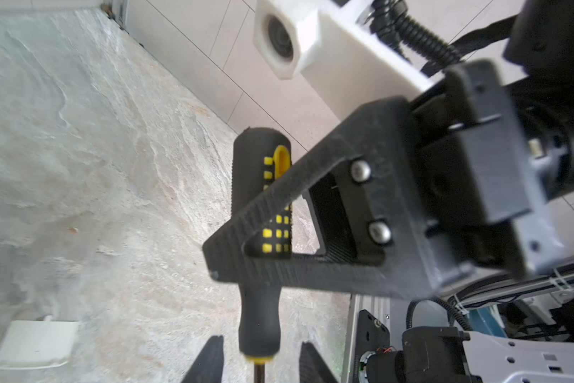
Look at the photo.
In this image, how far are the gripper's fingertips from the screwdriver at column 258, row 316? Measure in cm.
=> roughly 1.1 centimeters
